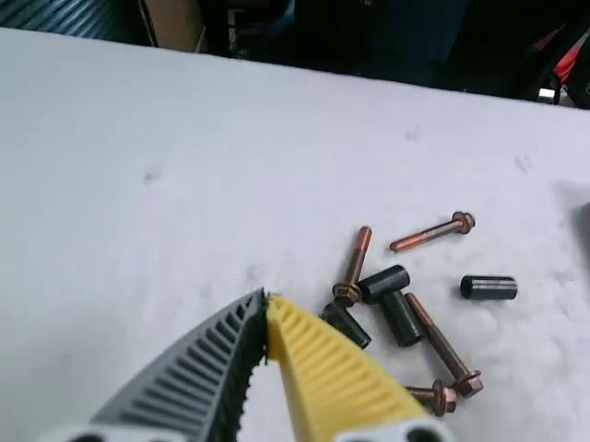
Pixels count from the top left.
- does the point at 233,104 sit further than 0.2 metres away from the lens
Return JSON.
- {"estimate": true}
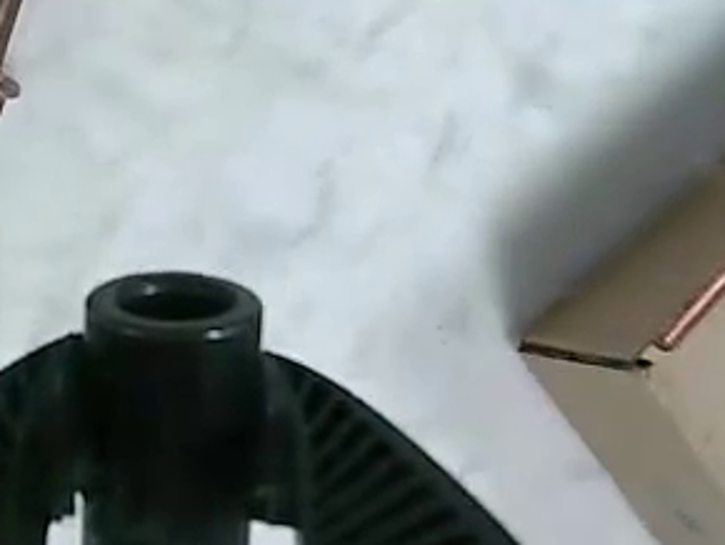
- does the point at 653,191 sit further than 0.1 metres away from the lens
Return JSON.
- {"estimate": true}
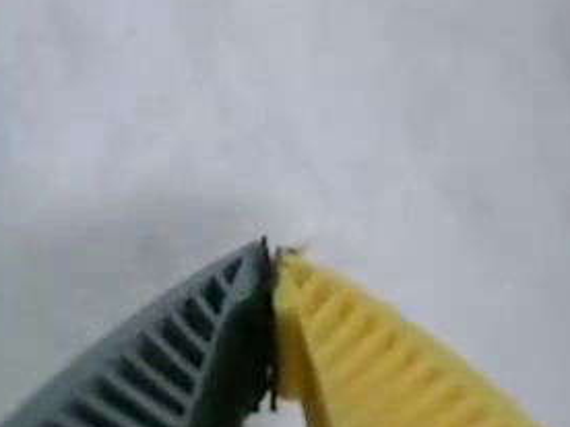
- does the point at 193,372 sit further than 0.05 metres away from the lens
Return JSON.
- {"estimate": true}
